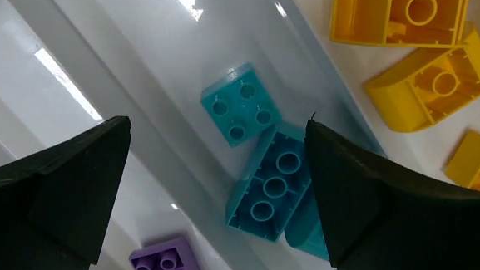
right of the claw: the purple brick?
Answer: no
